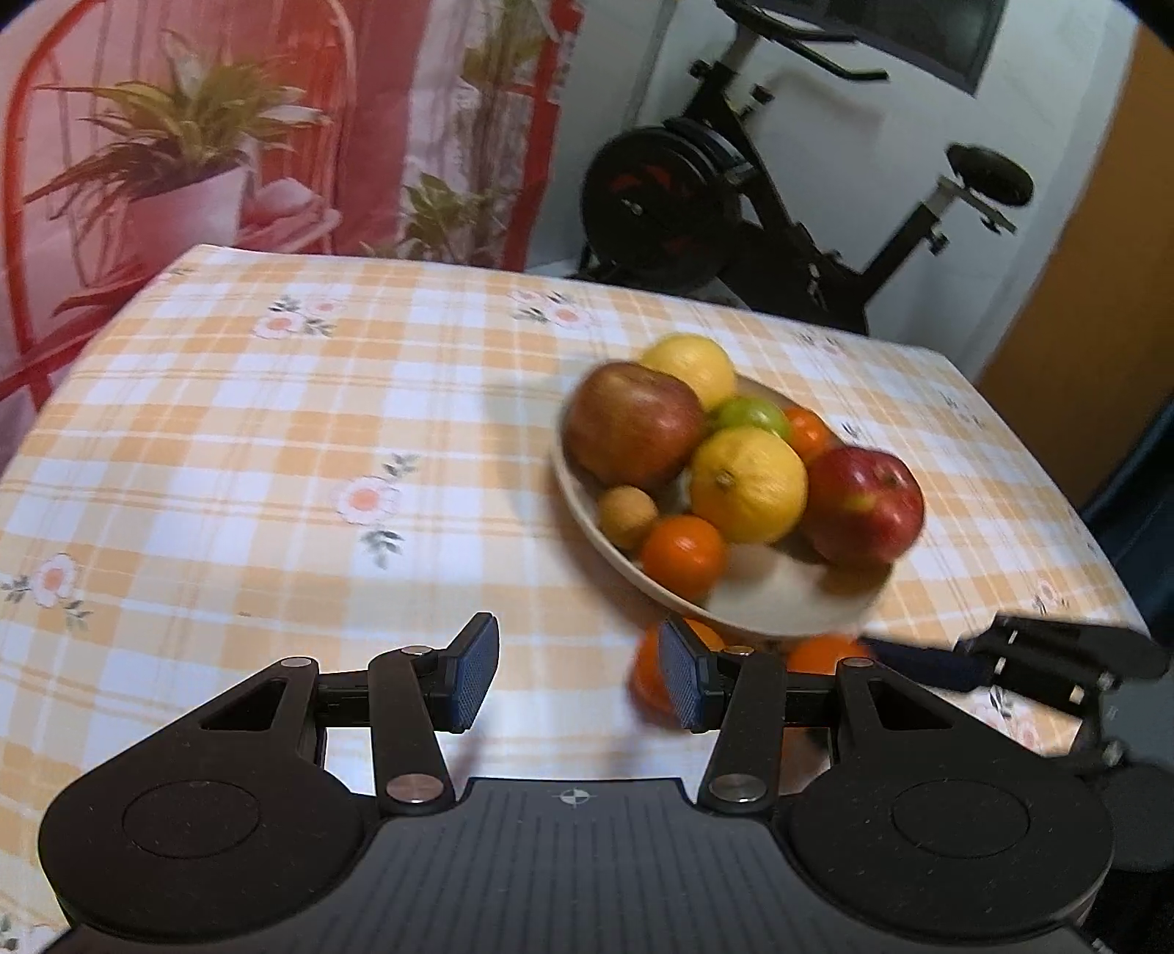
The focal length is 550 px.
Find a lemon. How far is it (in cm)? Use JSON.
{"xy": [748, 485], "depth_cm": 22.2}
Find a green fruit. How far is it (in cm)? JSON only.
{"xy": [739, 412], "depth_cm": 28.1}
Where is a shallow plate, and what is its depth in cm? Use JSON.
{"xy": [776, 591], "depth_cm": 25.6}
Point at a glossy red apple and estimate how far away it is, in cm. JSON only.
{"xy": [866, 505], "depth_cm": 22.7}
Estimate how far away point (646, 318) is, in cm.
43.1
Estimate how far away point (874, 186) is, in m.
1.111
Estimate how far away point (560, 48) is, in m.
0.711
